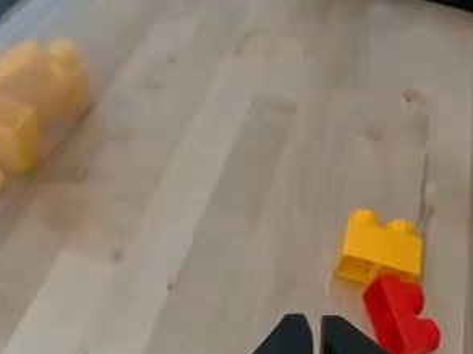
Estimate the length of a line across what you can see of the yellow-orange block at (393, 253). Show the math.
Real size ≈ 6.5 cm
Opposite edges: (343, 241), (421, 261)
Apparent size = sqrt((421 - 343)^2 + (261 - 241)^2) = 81 px
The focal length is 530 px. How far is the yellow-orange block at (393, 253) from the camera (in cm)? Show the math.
Depth = focal length * real size / apparent size = 530 * 6.5 / 81 = 42.5 cm
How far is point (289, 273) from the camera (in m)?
0.439
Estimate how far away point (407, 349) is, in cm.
38.0
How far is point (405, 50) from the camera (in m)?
0.644
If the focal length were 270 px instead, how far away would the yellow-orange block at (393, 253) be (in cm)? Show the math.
Depth = focal length * real size / apparent size = 270 * 6.5 / 81 = 21.7 cm
